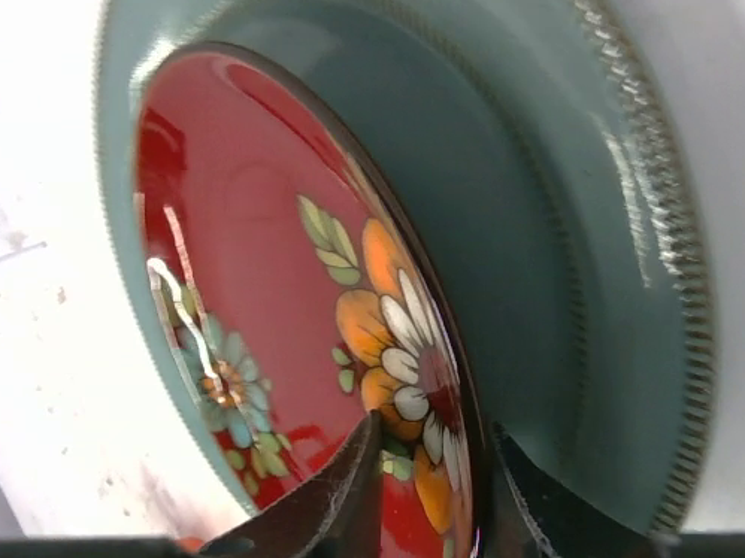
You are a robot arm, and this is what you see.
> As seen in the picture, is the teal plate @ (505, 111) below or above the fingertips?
In the picture, the teal plate @ (505, 111) is above the fingertips.
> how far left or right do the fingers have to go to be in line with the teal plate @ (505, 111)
The lateral shift required before the jaws line up with the teal plate @ (505, 111) is 1.6cm to the right.
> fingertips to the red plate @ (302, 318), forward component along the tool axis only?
The axial distance from the jaws to the red plate @ (302, 318) is 3.1cm.
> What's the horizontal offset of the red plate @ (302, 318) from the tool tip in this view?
To be in line with the red plate @ (302, 318), the fingertips should slide 3.6cm to the left.
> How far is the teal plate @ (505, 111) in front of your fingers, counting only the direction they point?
Along the gripper's pointing direction, the teal plate @ (505, 111) lies ahead of the fingertips by 4.1cm.
